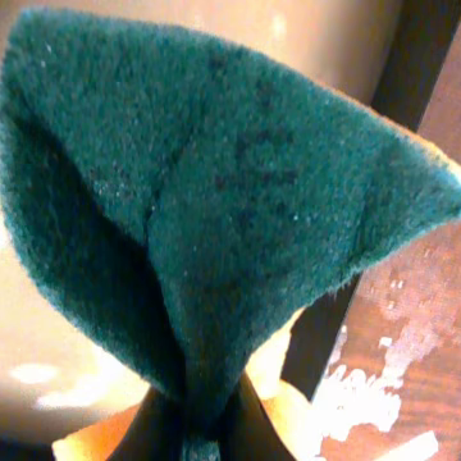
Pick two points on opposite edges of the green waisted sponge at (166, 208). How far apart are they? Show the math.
Real span ≈ 5.8 cm
Edge pixels: (73, 321), (284, 67)
Span in pixels = sqrt((284 - 73)^2 + (321 - 67)^2) = 330 px
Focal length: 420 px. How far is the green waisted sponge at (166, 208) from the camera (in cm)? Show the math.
Distance from the camera = focal length * real span / span in pixels = 420 * 5.8 / 330 = 7.4 cm
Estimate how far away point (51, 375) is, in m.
0.194
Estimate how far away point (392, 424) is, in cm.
22.0
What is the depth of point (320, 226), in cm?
7.3
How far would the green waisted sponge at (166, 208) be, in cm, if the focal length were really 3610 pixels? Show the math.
Distance from the camera = focal length * real span / span in pixels = 3610 * 5.8 / 330 = 63.4 cm
